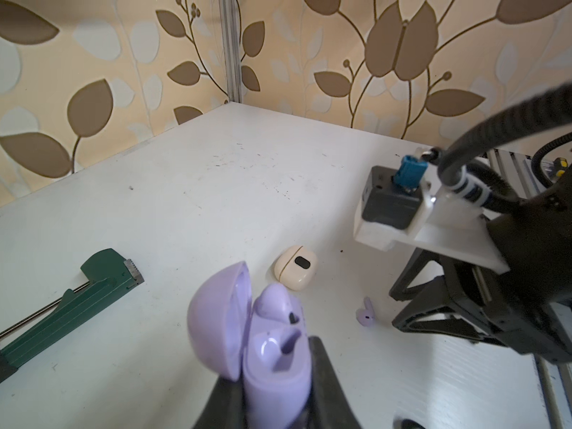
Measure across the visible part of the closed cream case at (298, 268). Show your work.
True span ≈ 4.4 cm
Opposite edges: (279, 256), (312, 277)
Span in pixels = √((312 − 279)² + (277 − 256)²) = 39 px
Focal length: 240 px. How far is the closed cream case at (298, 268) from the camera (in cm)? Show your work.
Depth = focal length × true span / span in pixels = 240 × 4.4 / 39 = 27.1 cm
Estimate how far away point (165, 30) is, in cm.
54.7
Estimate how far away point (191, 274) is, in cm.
28.7
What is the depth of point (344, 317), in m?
0.252
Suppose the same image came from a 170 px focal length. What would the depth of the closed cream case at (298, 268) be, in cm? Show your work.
Depth = focal length × true span / span in pixels = 170 × 4.4 / 39 = 19.2 cm
